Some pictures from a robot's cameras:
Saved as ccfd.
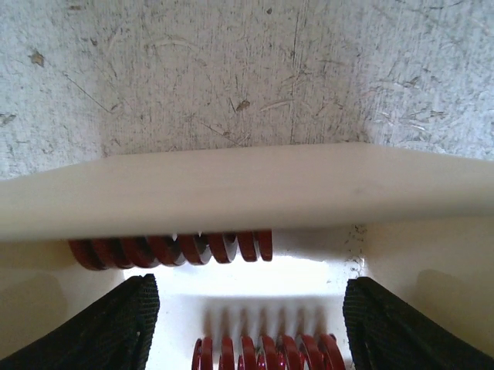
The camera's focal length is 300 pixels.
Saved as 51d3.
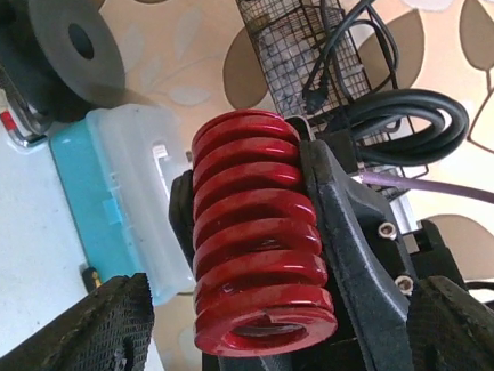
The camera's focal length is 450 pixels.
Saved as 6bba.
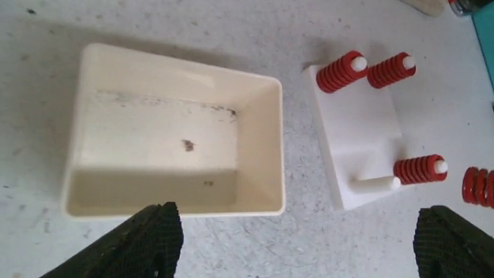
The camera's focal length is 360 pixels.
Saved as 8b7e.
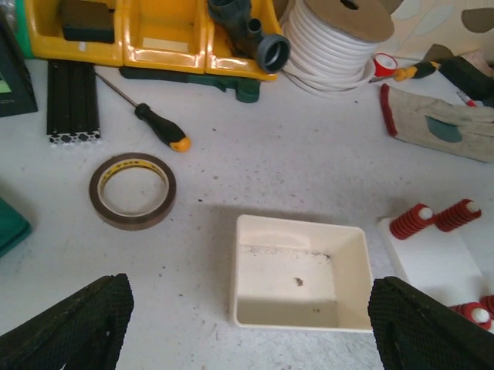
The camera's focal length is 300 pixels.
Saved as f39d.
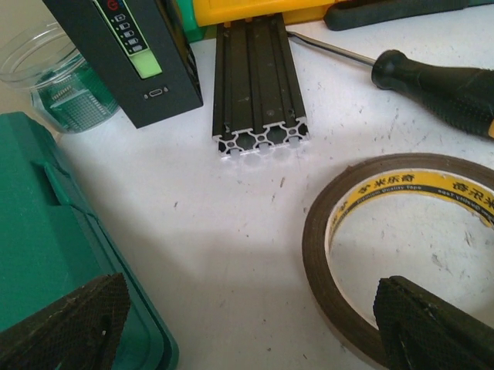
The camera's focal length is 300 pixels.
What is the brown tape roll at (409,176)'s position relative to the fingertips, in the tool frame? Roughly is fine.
8 centimeters to the right, 1 centimeter up and 6 centimeters forward to reach the brown tape roll at (409,176).

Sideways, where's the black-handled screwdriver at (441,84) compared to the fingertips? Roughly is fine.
10 centimeters to the right to line up with the black-handled screwdriver at (441,84).

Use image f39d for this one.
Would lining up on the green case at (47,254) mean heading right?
no

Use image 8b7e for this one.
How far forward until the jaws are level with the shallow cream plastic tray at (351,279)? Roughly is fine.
Around 20 centimeters to go.

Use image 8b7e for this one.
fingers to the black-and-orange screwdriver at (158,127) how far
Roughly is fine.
36 centimeters in a straight line.

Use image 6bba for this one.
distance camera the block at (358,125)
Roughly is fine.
Its depth is about 41 centimeters.

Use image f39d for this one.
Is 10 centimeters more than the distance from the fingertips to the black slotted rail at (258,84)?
no

